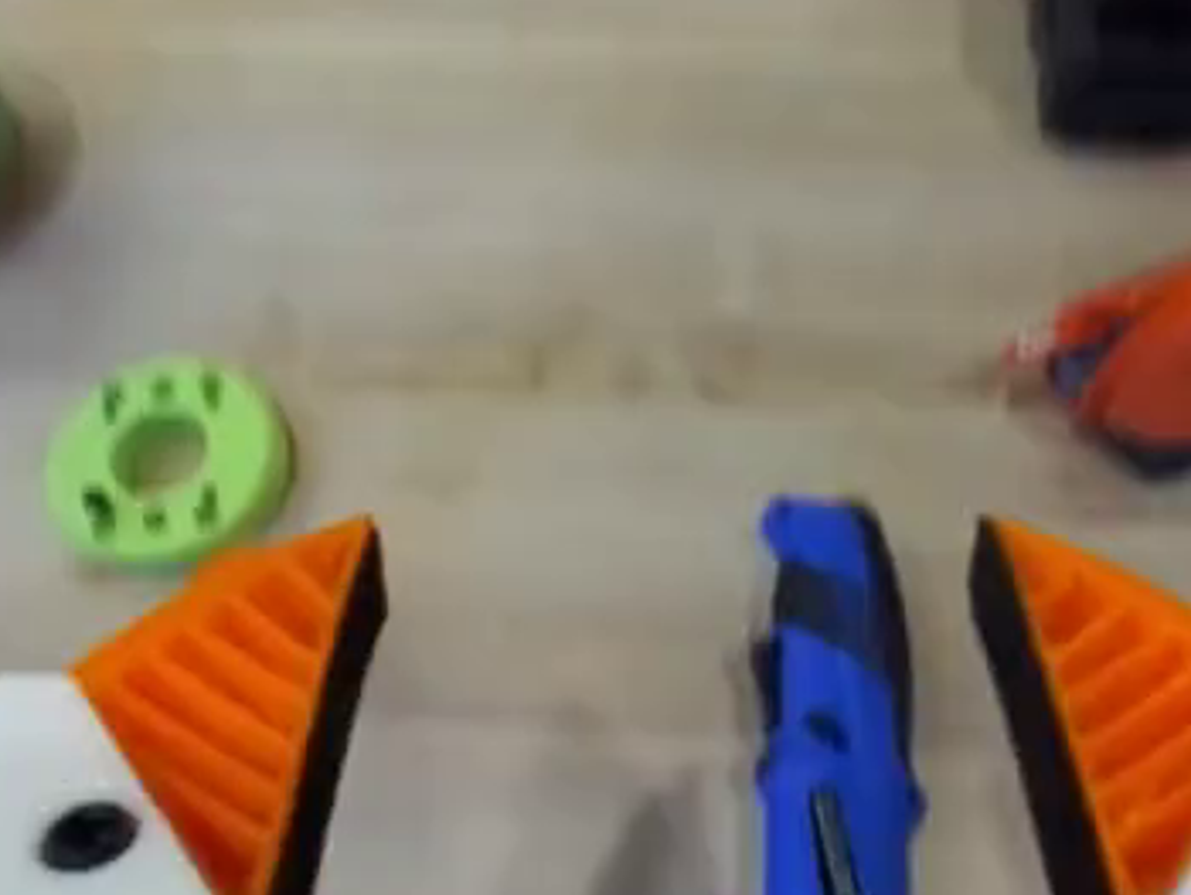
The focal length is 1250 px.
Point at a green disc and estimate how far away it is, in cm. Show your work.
Position in the image: (171, 447)
Edge pixels: (49, 461), (290, 461)
Span in pixels = 290 - 49 = 241 px
Physical span ≈ 9.1 cm
Distance = focal length × physical span / span in pixels = 1250 × 9.1 / 241 = 47.2 cm
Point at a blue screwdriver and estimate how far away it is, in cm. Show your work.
Position in the image: (831, 658)
Edge pixels: (768, 814), (922, 809)
Span in pixels = √((922 - 768)² + (814 - 809)²) = 154 px
Physical span ≈ 5.1 cm
Distance = focal length × physical span / span in pixels = 1250 × 5.1 / 154 = 41.4 cm
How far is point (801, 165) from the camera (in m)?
0.549
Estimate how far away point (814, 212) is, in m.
0.538
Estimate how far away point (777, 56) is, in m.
0.577
